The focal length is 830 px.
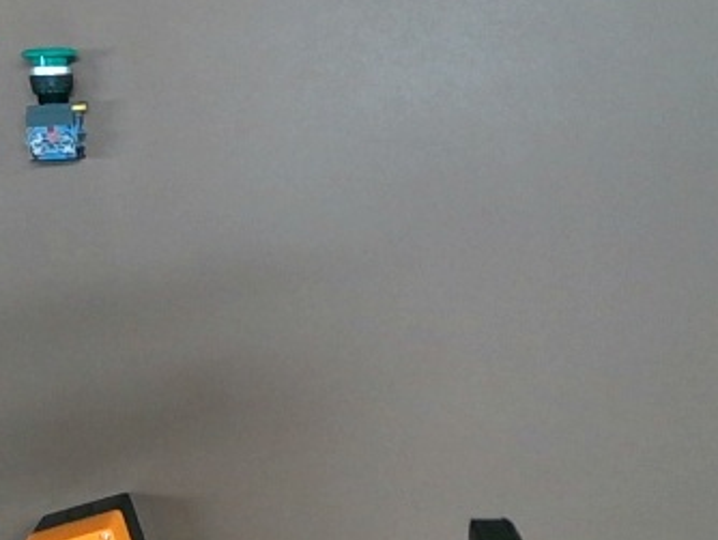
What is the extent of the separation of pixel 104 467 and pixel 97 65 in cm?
30.0

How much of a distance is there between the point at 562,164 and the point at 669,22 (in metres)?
0.123

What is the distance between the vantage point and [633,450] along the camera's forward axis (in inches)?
25.44

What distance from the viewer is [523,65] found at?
597 millimetres

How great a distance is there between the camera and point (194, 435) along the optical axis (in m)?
0.622

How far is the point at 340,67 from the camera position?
588 millimetres

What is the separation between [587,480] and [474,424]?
0.317ft

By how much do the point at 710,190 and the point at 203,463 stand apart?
42.2 cm

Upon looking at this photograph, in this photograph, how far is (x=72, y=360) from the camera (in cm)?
60.7

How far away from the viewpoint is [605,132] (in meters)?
0.608

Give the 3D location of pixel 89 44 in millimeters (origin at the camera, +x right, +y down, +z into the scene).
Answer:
(-193, -161, 573)

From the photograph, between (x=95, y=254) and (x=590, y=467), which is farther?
(x=590, y=467)

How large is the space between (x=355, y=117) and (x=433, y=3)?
96mm

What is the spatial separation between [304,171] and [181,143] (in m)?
0.091

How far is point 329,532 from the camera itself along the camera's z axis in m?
0.641

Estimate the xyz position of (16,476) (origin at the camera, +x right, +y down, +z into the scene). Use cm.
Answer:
(-26.1, 15.7, 61.7)

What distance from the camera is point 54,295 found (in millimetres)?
599

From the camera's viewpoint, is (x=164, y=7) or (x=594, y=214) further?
(x=594, y=214)

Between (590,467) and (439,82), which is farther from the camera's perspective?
(590,467)

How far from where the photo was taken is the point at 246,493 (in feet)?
2.073

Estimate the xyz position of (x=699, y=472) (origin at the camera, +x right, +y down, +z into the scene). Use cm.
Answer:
(25.3, 15.0, 65.2)
